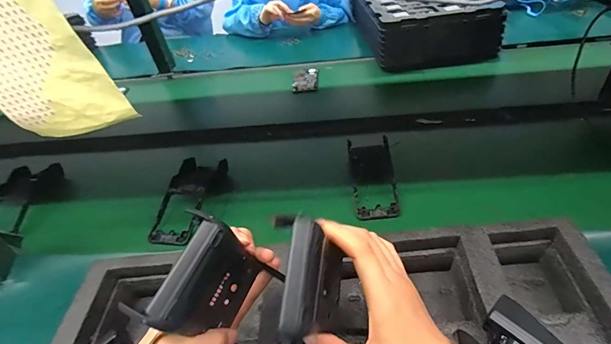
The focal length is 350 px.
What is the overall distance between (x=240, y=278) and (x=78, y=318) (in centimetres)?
22.9

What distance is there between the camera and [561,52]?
0.87 metres

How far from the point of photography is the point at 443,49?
2.955 ft

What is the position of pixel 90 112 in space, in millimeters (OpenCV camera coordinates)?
(-230, -65, 395)

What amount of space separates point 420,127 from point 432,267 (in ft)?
1.20

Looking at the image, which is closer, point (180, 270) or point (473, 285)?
point (180, 270)

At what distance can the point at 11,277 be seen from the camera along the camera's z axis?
568mm

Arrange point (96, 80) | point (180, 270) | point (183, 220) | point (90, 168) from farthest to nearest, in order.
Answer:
point (90, 168) > point (183, 220) > point (96, 80) > point (180, 270)

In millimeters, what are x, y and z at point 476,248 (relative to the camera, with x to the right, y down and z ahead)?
(199, 88, 387)

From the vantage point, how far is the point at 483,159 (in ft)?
2.22

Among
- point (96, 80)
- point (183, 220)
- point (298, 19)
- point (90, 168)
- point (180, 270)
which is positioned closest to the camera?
point (180, 270)

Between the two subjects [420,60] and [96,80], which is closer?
[96,80]

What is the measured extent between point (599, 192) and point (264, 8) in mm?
1016

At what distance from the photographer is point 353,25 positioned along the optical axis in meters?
1.26

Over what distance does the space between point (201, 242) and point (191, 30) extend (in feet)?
5.07

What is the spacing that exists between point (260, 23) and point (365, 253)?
1087mm

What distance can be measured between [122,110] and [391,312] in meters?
0.34

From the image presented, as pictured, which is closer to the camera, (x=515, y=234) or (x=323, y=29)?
(x=515, y=234)

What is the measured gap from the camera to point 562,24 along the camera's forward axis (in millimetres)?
1121

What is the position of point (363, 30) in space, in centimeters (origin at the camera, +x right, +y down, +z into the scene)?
(22.1, -52.5, 126.1)

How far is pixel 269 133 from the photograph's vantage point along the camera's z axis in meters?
0.77

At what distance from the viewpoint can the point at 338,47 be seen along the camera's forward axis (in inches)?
47.14

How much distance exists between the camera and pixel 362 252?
259 millimetres
